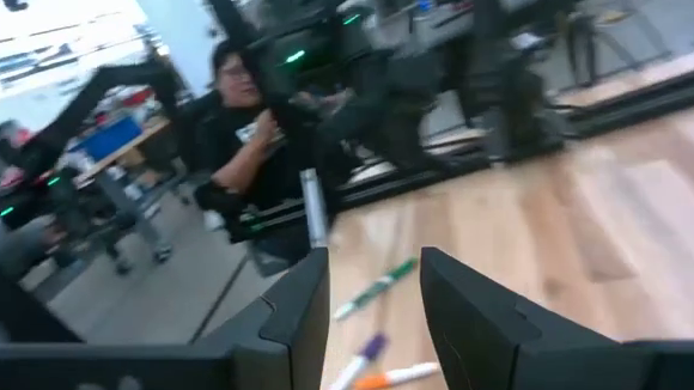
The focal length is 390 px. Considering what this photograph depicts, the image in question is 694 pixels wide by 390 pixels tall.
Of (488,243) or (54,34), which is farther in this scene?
(54,34)

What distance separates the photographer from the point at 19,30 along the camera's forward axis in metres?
4.296

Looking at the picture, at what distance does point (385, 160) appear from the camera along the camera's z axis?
44.5 cm

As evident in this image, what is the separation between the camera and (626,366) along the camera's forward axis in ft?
0.130

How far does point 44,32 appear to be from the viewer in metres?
4.394

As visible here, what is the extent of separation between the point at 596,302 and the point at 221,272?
2.652 m

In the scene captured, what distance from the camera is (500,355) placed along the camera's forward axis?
0.064 m

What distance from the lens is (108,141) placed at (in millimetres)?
3210

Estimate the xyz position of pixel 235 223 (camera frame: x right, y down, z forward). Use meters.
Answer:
(-0.247, 0.062, 0.850)

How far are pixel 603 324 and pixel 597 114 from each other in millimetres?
390

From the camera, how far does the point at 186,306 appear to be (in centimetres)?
252.8

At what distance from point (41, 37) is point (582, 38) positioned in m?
5.528

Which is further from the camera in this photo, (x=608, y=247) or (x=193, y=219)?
(x=193, y=219)

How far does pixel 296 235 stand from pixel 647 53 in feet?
8.855

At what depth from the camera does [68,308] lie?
3343 millimetres

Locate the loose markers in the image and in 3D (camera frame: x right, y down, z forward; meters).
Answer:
(375, 287), at (0.037, 0.124, 0.521)

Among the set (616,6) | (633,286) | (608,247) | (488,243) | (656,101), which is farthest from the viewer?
(616,6)

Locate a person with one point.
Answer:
(247, 96)

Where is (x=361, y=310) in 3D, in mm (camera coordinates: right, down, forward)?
(19, 150, 504)
